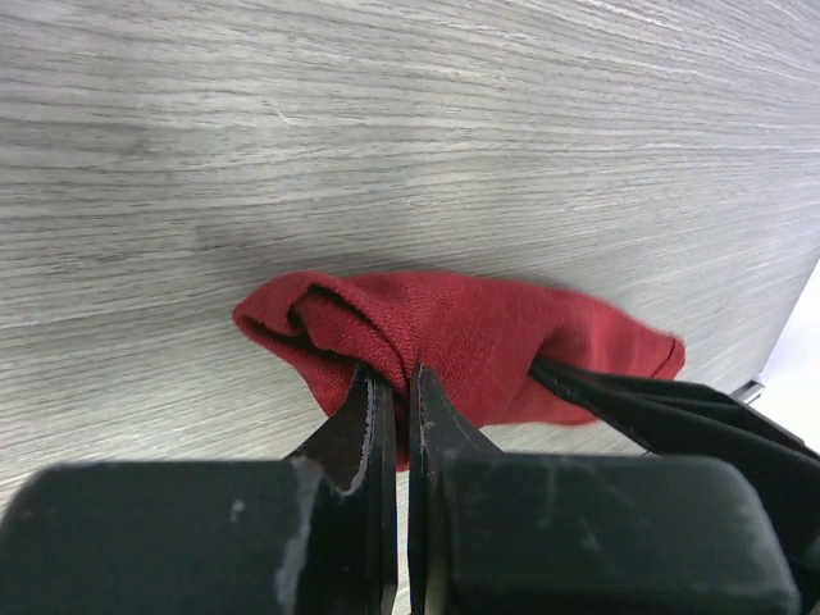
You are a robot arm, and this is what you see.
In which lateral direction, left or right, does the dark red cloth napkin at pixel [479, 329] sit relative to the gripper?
right

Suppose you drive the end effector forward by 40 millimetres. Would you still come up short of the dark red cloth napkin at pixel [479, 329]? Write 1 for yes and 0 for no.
0

